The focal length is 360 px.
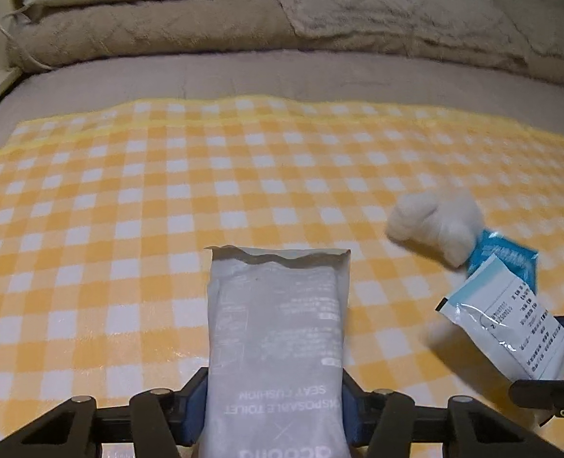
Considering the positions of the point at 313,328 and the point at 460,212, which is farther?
the point at 460,212

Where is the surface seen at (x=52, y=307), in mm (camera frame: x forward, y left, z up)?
(188, 143, -43)

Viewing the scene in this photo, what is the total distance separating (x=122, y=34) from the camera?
1.768 feet

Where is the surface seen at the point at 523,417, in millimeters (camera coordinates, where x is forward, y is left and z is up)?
(166, -154, -110)

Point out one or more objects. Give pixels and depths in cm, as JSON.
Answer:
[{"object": "yellow-and-white checked cloth", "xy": [128, 210], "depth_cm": 26.2}, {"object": "disposable toilet seat cushion", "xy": [279, 354], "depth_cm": 13.5}]

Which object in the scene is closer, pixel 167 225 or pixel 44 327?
pixel 44 327

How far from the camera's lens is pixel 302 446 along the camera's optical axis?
0.103 metres

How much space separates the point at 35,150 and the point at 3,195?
2.98 inches

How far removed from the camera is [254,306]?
0.506 feet

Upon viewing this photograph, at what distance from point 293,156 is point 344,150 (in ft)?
0.192

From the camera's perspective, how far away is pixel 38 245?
22.4 centimetres

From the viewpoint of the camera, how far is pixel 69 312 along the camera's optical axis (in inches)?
7.39

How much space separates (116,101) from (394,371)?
43.8cm

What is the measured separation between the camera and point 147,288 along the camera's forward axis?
0.210 m

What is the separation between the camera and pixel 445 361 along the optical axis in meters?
0.199

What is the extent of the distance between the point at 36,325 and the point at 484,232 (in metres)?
0.343

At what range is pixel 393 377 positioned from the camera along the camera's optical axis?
187mm

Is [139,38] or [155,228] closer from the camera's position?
[155,228]
